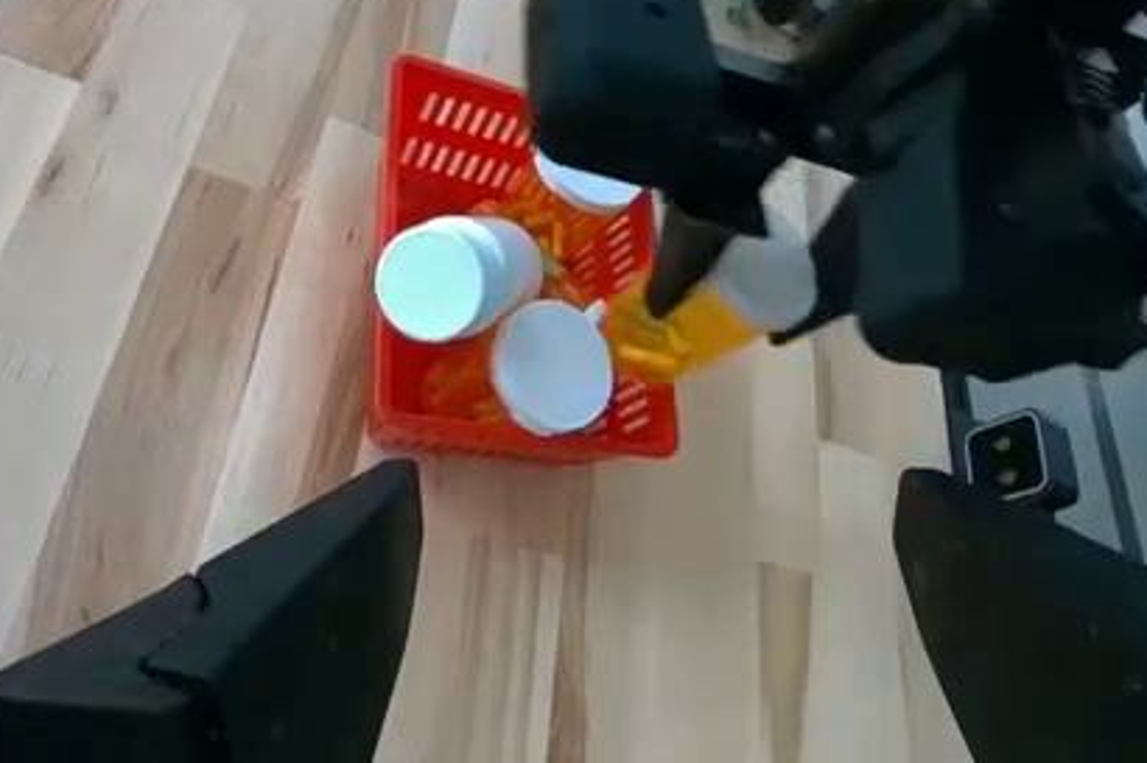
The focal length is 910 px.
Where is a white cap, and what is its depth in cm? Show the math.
Location: (549, 350)
Opposite edges: (552, 300), (552, 434)
Apparent size = 434 - 300 = 134 px
Physical size: about 4.6 cm
Depth = focal length * physical size / apparent size = 910 * 4.6 / 134 = 31.2 cm
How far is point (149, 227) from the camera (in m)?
0.331
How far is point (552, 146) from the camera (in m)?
0.204
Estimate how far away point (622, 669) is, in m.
0.351
